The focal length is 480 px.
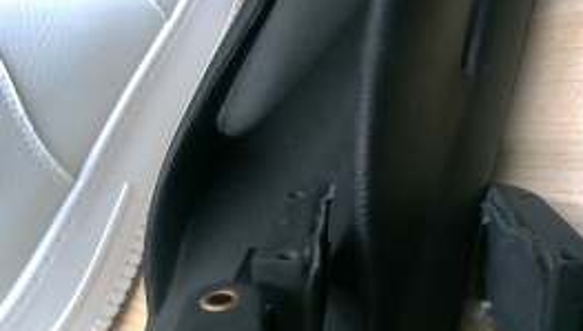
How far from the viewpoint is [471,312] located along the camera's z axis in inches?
3.54

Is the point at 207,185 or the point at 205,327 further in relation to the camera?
the point at 207,185

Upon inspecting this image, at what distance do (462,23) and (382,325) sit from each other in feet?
0.175

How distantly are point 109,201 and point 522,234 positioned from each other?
164 millimetres

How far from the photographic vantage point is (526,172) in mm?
107

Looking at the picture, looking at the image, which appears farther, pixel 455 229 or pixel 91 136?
pixel 91 136

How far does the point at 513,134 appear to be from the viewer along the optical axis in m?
0.114

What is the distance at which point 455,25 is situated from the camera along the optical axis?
8.1 cm

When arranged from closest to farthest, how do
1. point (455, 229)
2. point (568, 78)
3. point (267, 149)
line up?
point (455, 229)
point (568, 78)
point (267, 149)

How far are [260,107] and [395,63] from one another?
3.07 inches

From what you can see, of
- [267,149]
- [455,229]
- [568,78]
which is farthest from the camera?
[267,149]

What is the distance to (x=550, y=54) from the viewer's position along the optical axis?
0.382ft

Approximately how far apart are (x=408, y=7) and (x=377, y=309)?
0.048m

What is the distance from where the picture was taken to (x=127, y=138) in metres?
0.203

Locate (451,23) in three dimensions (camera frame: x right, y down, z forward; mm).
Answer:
(27, -24, 80)

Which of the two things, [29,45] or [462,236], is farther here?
[29,45]

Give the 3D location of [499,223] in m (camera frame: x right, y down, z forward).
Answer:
(0.035, 0.010, 0.077)

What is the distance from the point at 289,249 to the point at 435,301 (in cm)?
2.8

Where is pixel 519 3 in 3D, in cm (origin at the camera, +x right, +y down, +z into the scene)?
(4.6, -3.3, 9.3)

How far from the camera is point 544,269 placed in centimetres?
6.2

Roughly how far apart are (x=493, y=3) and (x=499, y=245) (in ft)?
0.149

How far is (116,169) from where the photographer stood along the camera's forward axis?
199 millimetres

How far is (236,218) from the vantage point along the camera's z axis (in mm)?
137
